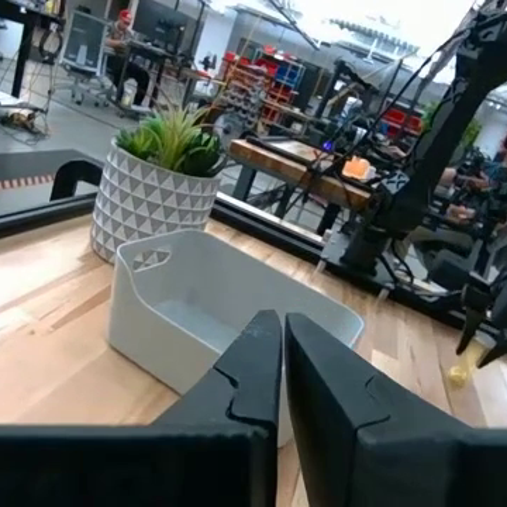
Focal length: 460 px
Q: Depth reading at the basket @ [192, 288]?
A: I'd estimate 48.3 centimeters.
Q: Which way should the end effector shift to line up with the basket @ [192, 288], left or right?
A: I'm going with left.
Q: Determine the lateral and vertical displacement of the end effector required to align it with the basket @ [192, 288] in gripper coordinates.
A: Go 6.6 centimeters to the left and 13.9 centimeters down.
